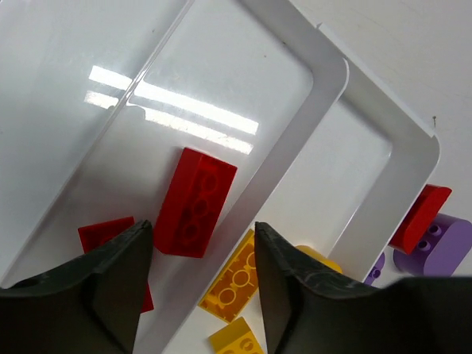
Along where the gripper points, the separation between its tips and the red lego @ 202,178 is 0.041 meters.
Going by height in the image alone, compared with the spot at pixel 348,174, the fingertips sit lower.
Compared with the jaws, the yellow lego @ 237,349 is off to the right.
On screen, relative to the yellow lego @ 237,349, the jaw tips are higher.
